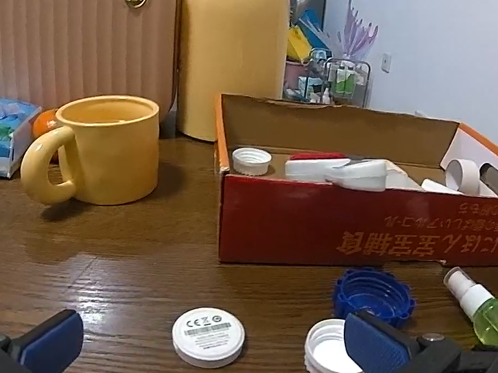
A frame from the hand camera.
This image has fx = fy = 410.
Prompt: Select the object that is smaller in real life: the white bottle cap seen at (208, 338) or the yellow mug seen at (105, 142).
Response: white bottle cap

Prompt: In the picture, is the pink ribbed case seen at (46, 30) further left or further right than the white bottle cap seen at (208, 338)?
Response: left

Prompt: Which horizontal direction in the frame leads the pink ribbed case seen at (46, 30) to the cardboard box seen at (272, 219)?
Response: right

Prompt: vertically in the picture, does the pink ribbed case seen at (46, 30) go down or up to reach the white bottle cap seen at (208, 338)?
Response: down

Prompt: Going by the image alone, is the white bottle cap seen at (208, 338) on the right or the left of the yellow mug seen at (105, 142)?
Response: right

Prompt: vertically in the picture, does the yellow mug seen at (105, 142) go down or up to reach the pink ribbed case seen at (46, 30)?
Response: up

